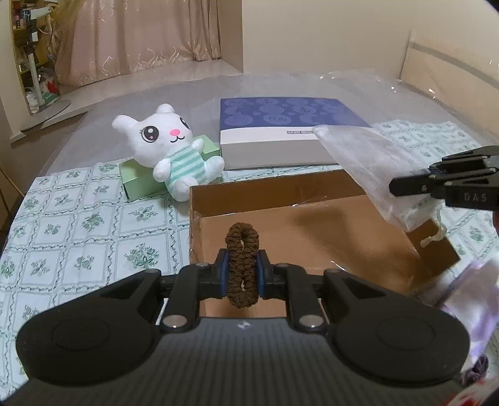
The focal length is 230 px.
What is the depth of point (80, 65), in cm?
129.7
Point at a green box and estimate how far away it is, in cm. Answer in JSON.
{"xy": [137, 179], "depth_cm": 37.1}
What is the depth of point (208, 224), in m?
0.341
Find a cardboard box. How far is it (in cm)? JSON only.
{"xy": [317, 221], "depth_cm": 34.1}
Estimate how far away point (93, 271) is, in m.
0.273
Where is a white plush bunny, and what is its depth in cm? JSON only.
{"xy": [162, 144], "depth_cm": 33.0}
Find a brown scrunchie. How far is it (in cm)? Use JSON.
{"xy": [241, 254], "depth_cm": 12.7}
